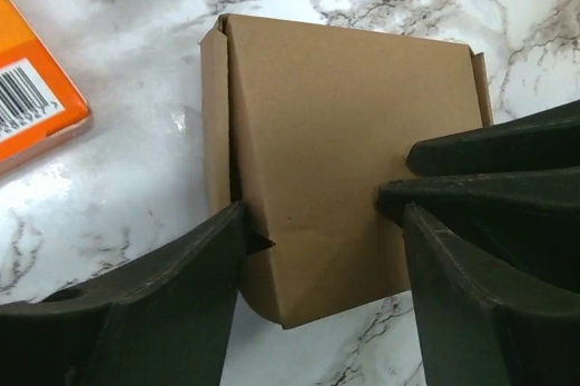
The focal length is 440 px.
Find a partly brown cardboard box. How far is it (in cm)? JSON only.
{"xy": [325, 107], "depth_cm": 16.4}
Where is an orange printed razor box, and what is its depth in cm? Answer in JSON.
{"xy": [36, 109], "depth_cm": 12.9}
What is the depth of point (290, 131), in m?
0.15
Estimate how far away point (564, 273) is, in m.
0.12
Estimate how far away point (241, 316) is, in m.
0.17
